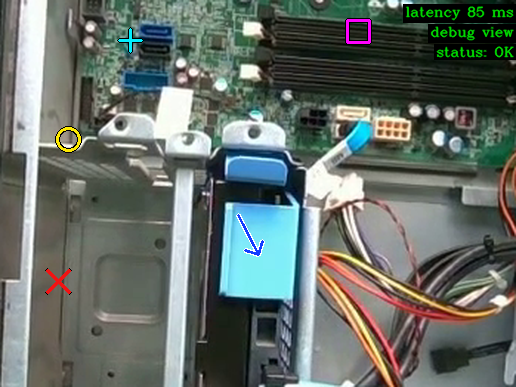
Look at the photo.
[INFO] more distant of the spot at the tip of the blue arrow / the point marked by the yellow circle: The point marked by the yellow circle
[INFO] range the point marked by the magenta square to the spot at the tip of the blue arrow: 18.4 centimetres
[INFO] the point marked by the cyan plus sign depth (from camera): 29.8 centimetres
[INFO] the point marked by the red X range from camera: 28.7 centimetres
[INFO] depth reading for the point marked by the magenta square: 30.7 centimetres
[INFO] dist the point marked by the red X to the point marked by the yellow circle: 7.1 centimetres
